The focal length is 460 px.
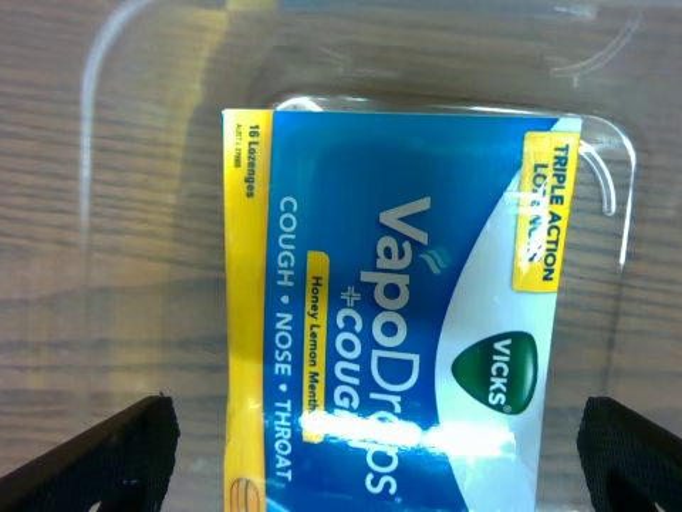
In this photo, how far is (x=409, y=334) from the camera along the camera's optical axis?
10.8 cm

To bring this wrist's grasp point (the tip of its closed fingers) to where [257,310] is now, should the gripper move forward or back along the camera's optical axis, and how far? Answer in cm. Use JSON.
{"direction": "forward", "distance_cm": 2.1}

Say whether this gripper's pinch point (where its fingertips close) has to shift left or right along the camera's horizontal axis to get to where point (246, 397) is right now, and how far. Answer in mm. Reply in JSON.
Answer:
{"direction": "left", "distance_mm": 30}

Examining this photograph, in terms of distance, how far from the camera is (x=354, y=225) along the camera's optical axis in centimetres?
10.8

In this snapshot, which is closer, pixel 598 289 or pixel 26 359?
pixel 598 289

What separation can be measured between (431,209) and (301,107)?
0.191 ft

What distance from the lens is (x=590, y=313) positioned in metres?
0.13

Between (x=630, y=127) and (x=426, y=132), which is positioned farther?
(x=630, y=127)

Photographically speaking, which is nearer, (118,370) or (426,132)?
(426,132)

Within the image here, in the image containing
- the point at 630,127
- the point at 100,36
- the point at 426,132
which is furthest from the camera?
the point at 100,36

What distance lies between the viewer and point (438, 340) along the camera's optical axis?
107mm

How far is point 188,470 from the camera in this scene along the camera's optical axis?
0.16 meters

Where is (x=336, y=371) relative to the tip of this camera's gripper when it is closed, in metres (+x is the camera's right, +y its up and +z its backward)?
(-0.007, 0.006, -0.019)

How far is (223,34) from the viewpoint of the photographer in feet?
0.46

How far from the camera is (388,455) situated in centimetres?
11.4

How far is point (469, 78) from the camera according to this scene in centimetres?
12.9

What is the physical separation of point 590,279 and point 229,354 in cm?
10.5

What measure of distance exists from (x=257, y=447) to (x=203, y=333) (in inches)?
1.88

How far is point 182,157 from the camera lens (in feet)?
0.48

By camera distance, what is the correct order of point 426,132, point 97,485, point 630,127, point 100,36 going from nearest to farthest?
point 97,485
point 426,132
point 630,127
point 100,36

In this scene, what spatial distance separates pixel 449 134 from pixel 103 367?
13.9 cm

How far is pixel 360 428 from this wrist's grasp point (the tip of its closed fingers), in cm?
2.1

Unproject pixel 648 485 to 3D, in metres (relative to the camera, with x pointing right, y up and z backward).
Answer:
(0.049, -0.036, -0.069)

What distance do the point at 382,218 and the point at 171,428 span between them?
6.3 cm

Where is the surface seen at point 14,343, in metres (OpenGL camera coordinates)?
(-0.113, -0.031, -0.168)

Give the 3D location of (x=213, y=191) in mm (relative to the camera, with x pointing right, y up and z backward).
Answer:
(-39, 20, -147)

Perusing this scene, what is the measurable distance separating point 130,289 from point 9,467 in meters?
0.09
